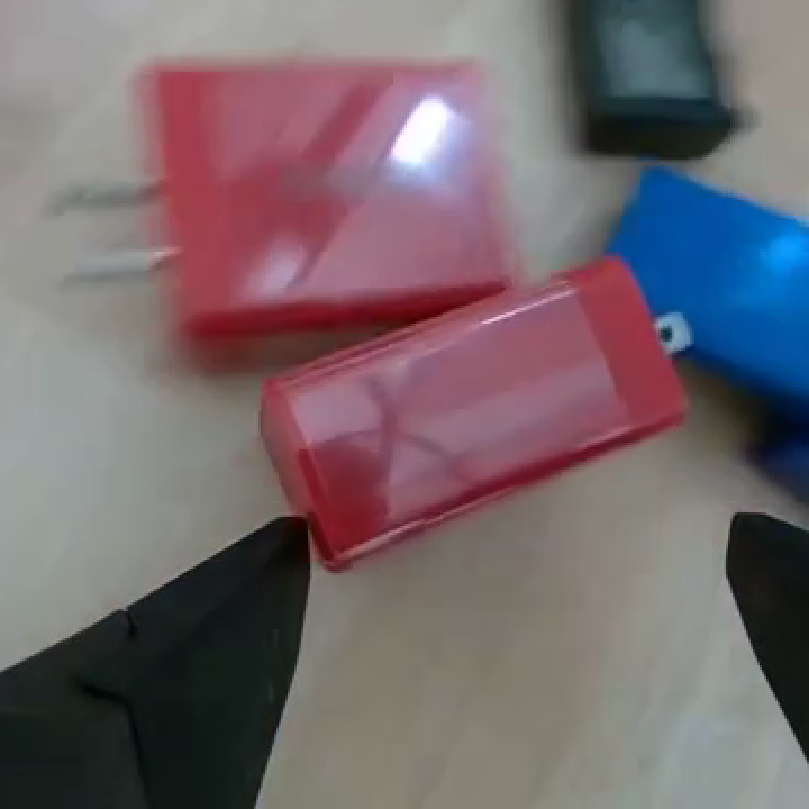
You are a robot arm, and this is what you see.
Scanning the photo from the right edge inward, does the dark blue block at (805,306) show up later than the red block at (430,419)?
1: yes 2: no
Answer:
2: no
Scanning the image right to left, which of the red block at (430,419) or the dark blue block at (805,306) would the arm reach last?
1: the dark blue block 2: the red block
Answer:
2: the red block
